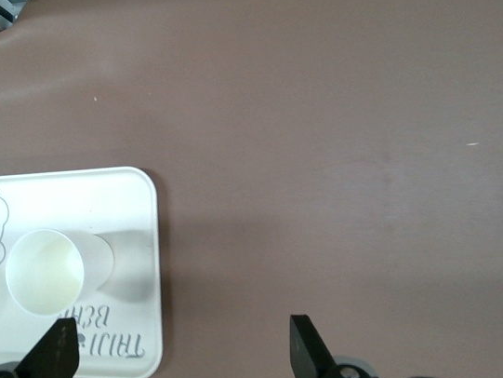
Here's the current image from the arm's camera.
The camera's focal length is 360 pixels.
Am I to the right of the cup near column 53, row 266, meaning I should slide left? True or false?
True.
How far up or down in the gripper frame must the TCP shift to be aligned with the tray near column 109, row 203 in inches? Positive means up.
0.8
Exercise: find the lateral displacement from the fingertips to the tray near column 109, row 203. (in inches) Count left as positive.
3.7
Estimate depth: the cup near column 53, row 266. (in inches)
15.4
